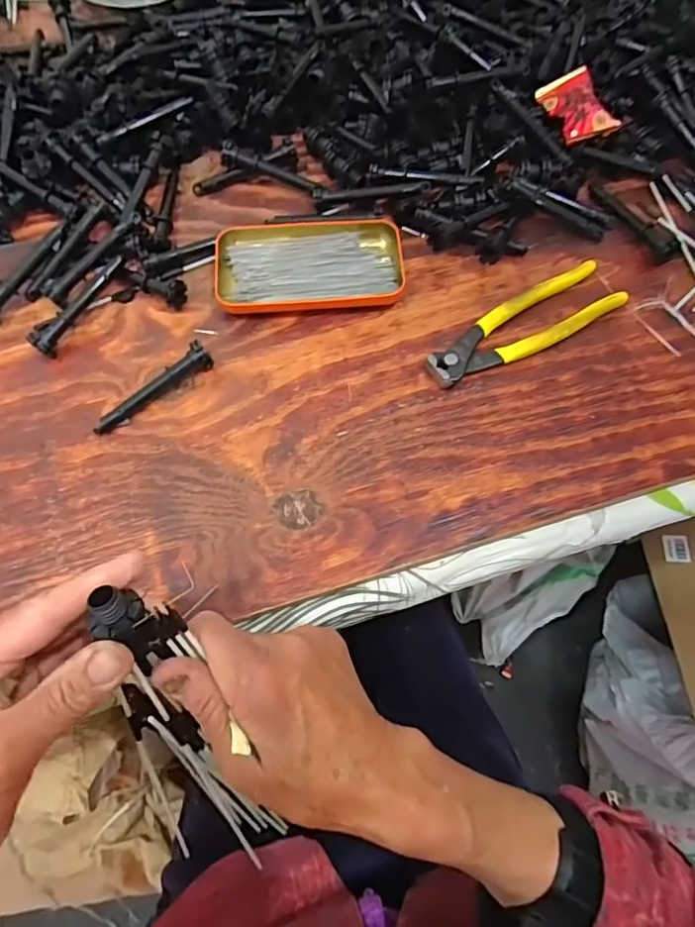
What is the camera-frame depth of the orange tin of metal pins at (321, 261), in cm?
43.1
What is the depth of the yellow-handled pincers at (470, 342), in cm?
41.5
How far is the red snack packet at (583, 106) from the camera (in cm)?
47.9
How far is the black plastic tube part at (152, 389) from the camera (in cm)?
38.8
